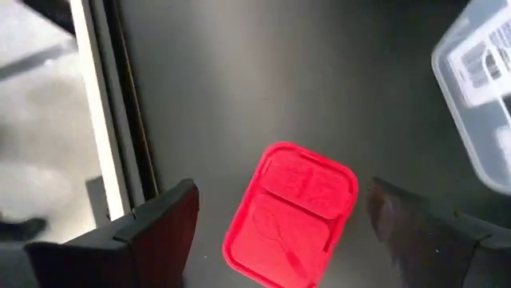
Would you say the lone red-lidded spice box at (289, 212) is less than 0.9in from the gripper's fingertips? Yes.
